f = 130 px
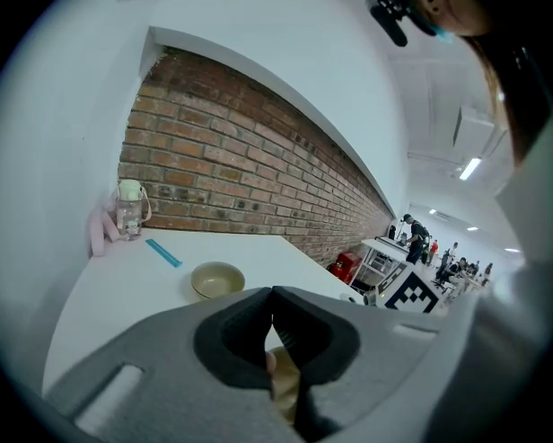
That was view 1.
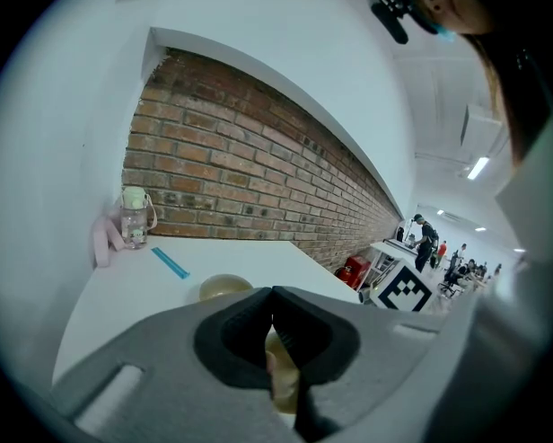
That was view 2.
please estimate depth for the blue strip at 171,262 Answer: I'd say 33.1 cm.
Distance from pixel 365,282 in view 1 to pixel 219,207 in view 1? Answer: Around 240.0 cm, point to point.
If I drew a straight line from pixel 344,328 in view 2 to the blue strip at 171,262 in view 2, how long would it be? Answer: It's about 44.7 cm.
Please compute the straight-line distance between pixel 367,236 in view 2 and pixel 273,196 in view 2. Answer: 173.2 cm or so.
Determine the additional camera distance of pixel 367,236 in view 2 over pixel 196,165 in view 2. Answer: Depth difference is 130.3 cm.
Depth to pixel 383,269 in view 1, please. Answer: It's about 156.8 cm away.
